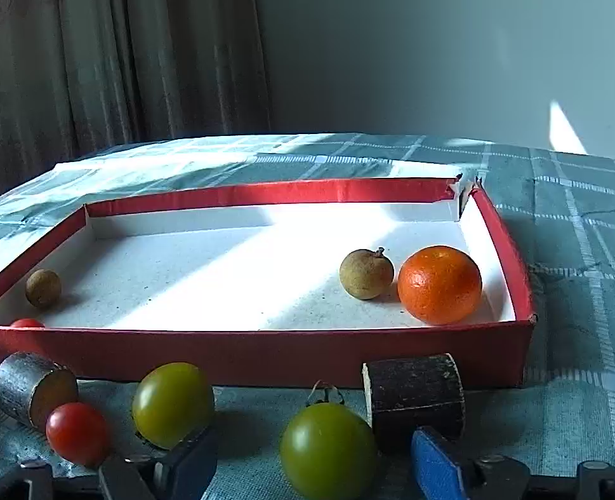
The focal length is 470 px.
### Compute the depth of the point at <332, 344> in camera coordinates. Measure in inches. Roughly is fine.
Roughly 7 inches

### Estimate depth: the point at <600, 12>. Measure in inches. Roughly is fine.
Roughly 31 inches

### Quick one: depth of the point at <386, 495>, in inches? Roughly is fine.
Roughly 6 inches

